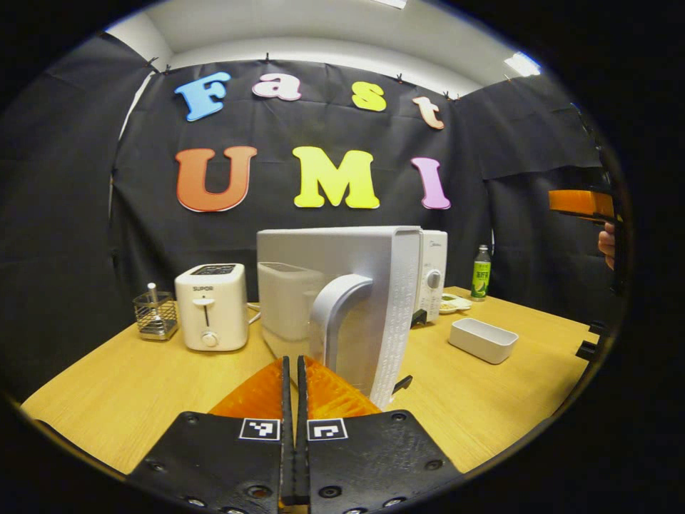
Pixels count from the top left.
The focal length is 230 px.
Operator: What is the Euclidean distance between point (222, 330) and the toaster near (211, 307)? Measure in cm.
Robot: ~5.3cm
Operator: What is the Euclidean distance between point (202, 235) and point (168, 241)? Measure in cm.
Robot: ~13.3cm
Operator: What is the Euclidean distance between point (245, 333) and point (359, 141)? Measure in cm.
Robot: ~95.2cm
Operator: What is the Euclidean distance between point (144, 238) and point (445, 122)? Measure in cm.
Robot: ~166.2cm
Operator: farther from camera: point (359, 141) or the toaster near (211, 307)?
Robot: Point (359, 141) lies farther out.
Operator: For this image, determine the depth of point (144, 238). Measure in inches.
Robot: It's 23.3in away.
